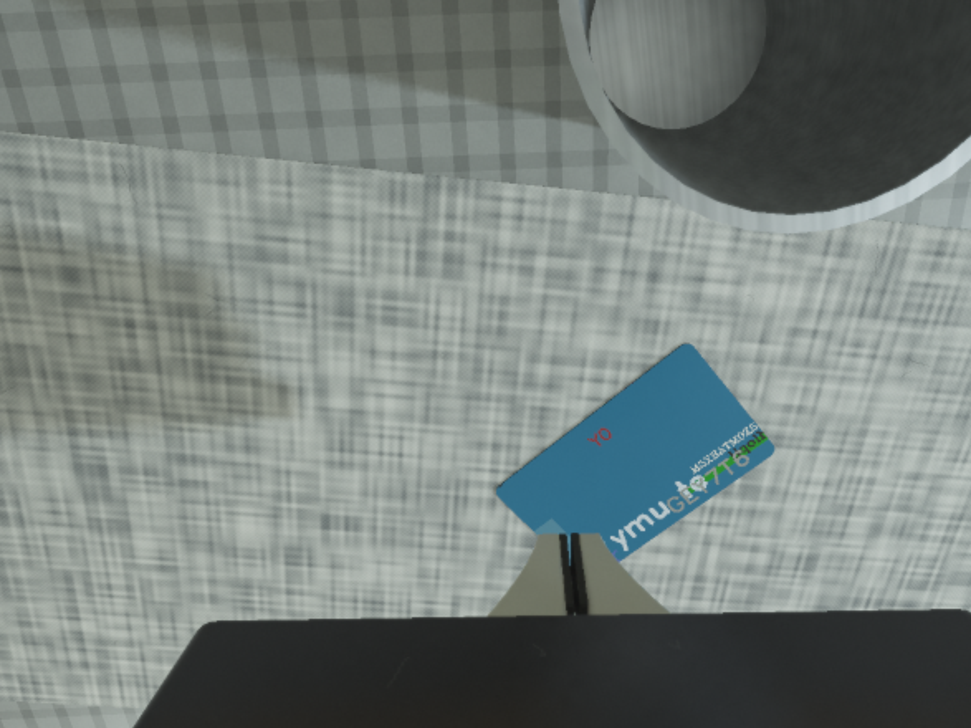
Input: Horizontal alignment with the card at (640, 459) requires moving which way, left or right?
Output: Should be right.
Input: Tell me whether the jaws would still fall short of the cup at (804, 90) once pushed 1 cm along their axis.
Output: yes
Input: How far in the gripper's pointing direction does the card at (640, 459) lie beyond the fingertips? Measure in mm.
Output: That'd be 64 mm.
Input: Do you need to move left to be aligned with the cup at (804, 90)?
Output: no
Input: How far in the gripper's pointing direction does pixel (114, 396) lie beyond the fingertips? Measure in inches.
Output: Pixel (114, 396): 2.4 in.
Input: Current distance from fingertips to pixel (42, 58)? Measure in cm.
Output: Estimated at 19.8 cm.
